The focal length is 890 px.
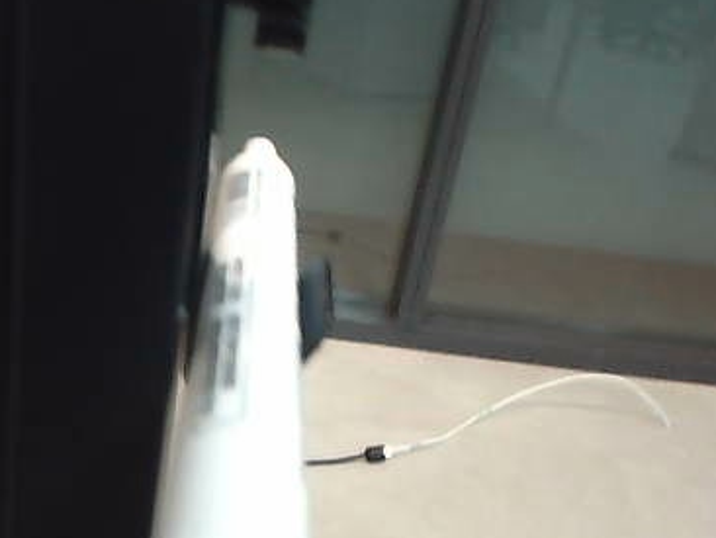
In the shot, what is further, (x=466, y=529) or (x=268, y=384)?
(x=466, y=529)

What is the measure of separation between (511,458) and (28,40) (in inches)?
59.73

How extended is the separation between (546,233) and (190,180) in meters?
1.641

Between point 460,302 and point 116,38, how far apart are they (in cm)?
167.6

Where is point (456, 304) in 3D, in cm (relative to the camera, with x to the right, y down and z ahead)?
(19.3, 6.9, 175.7)

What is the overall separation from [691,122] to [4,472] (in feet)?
5.430

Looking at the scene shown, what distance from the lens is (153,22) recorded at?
0.098 metres

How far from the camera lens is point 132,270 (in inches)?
4.32

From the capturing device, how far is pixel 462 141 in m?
1.588

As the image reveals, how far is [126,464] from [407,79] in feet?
4.847

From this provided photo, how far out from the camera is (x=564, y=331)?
1.810 meters

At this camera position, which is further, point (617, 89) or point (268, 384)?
point (617, 89)

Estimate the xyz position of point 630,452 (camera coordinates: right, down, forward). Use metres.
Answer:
(0.487, 0.330, 1.621)

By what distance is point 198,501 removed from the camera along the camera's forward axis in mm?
83

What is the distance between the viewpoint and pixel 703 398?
1.830 meters

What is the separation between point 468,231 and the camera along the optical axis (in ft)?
5.537

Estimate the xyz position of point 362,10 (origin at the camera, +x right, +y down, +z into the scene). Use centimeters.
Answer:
(0.7, -42.7, 149.4)

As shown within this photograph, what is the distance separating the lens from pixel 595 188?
1669 millimetres

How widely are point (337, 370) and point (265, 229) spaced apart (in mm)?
1566

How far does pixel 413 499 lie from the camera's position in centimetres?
140.9
